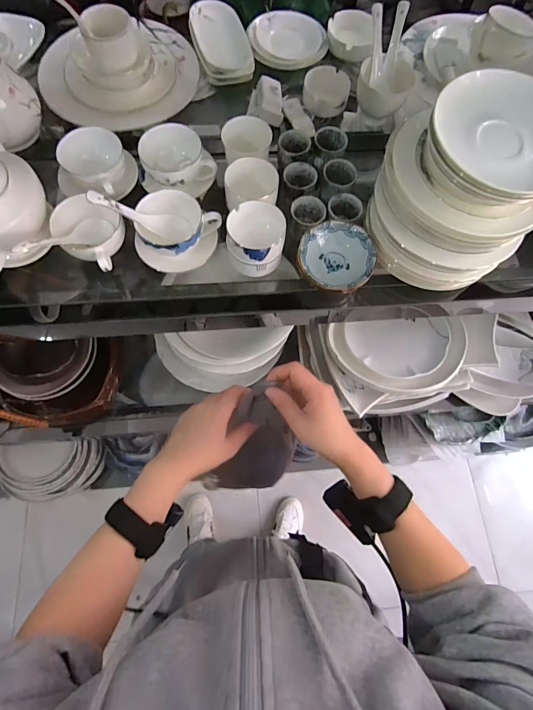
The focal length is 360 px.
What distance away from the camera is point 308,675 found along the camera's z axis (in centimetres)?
20.8

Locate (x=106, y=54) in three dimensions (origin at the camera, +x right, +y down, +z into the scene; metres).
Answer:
(-0.242, -0.454, 0.545)

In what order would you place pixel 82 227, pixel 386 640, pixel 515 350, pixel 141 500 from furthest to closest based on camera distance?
1. pixel 515 350
2. pixel 82 227
3. pixel 141 500
4. pixel 386 640

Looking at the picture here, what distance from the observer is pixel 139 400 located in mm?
1134

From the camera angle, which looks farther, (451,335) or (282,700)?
(451,335)

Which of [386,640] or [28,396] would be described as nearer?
[386,640]

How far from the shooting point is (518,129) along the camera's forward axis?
0.376 meters

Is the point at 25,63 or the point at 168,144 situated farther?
the point at 25,63

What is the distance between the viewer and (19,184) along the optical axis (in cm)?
43.2

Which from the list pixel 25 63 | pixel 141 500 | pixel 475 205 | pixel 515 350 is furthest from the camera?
pixel 515 350

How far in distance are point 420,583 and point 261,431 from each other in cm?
23.1

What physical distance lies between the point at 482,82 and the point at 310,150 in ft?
0.789

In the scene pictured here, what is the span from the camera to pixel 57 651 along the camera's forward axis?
27.2cm

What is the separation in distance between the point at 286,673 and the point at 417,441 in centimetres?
95.5

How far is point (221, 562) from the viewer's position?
0.461 m

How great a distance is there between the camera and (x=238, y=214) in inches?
18.19

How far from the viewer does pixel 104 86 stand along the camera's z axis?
580mm

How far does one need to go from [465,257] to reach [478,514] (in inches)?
46.35

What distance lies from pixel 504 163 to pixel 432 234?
0.322 feet

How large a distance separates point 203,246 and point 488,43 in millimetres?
582

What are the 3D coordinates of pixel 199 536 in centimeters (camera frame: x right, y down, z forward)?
(-21.9, 59.3, 117.9)

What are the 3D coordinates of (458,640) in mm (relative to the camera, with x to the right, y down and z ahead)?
(152, 226, 285)

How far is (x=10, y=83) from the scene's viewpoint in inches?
19.60
